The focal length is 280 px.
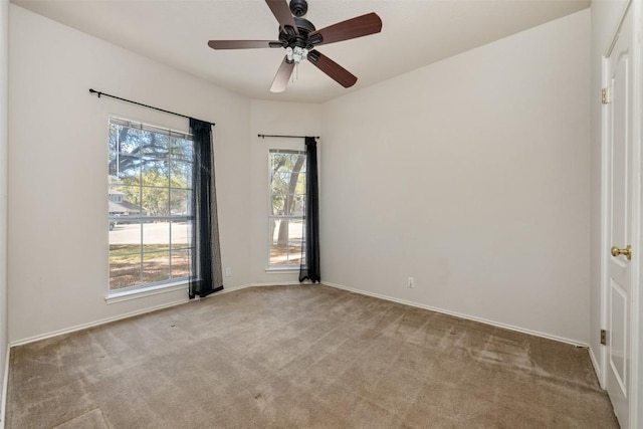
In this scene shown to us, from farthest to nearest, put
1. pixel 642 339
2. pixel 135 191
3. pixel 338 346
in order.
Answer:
pixel 135 191 > pixel 338 346 > pixel 642 339

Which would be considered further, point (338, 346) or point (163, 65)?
point (163, 65)

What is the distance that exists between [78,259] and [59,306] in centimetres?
44

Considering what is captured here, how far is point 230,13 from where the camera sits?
2385 millimetres

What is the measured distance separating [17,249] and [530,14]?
4.85 meters

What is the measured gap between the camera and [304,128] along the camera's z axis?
14.4 ft

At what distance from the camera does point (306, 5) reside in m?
2.14

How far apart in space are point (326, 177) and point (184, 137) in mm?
2039

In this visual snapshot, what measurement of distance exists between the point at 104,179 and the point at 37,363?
168 centimetres

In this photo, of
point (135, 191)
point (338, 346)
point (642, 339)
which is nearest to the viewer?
point (642, 339)

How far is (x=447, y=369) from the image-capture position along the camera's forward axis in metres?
2.07

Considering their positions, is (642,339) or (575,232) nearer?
(642,339)

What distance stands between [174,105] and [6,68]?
1456 millimetres

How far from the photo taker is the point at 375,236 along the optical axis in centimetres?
381

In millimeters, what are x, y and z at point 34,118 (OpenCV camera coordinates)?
(-2528, -850, 2459)

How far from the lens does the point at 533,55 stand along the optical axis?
260 centimetres

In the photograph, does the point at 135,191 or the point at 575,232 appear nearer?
the point at 575,232

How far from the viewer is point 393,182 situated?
3617 mm

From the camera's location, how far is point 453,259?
3119 mm

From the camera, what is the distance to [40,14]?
2469mm

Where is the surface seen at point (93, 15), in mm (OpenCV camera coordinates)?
(-2010, -1757, 2465)

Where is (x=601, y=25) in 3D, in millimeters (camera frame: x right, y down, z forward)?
(2007, -1355, 2002)

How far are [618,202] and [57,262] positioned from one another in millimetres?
4337
